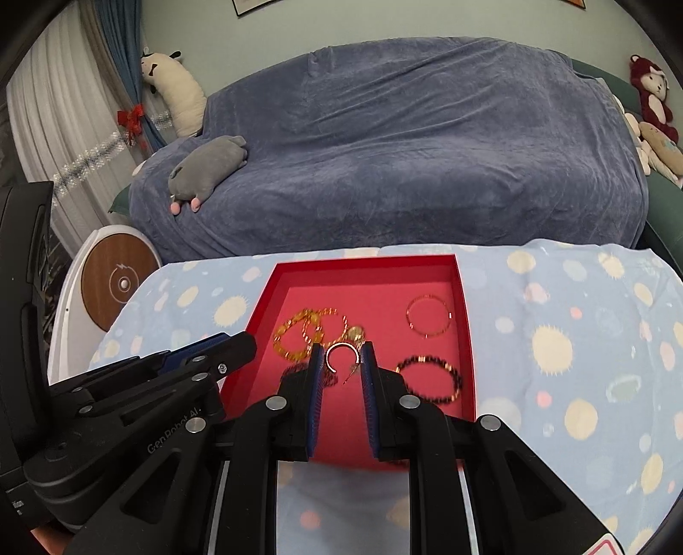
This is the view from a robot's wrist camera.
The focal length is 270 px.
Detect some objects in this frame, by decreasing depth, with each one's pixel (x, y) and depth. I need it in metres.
- gray plush toy: [194, 179], 0.917 m
- red box: [375, 294], 0.349 m
- thin gold bracelet: [316, 317], 0.342 m

